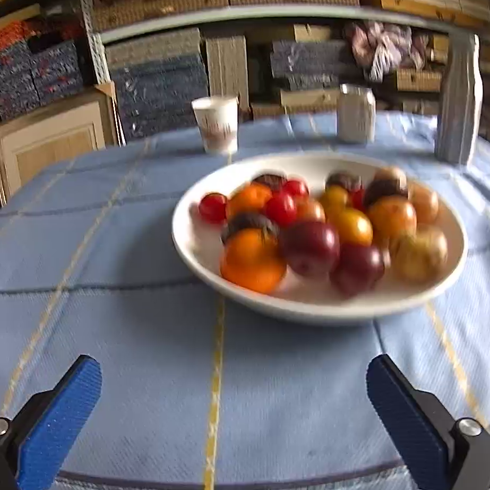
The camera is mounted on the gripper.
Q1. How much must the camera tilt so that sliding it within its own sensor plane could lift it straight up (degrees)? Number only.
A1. 36

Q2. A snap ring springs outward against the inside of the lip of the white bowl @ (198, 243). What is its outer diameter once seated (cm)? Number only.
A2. 23.5

